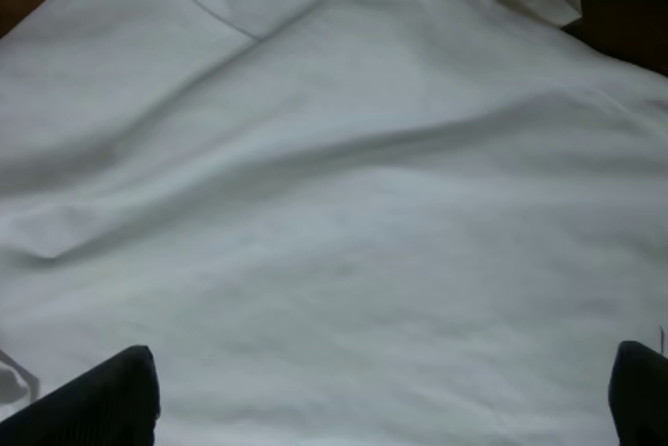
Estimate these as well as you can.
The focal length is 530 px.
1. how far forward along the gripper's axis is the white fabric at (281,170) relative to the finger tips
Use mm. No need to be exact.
161
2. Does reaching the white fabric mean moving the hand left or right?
left
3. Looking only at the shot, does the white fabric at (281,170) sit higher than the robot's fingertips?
yes
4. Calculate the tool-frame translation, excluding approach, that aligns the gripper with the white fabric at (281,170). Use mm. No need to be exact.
left: 48, down: 22
